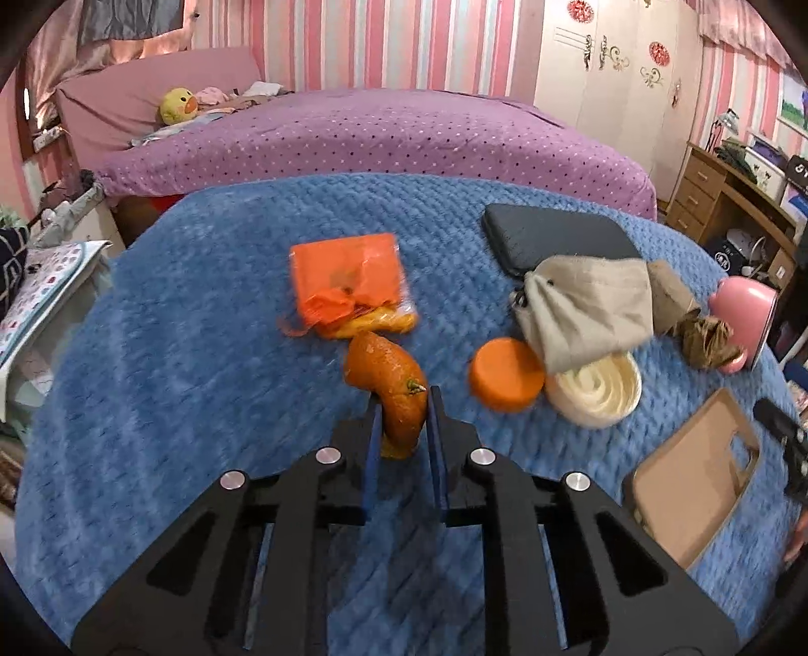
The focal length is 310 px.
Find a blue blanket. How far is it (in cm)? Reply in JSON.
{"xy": [151, 403], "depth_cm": 12.1}
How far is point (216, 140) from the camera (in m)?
0.71
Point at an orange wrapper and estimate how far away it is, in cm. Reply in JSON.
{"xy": [349, 278], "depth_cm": 17.1}
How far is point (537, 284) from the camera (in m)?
0.17
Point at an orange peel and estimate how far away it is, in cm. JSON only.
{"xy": [391, 391], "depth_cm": 10.4}
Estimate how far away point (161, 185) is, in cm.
74.1
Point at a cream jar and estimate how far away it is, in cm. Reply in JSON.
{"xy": [596, 394], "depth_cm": 13.5}
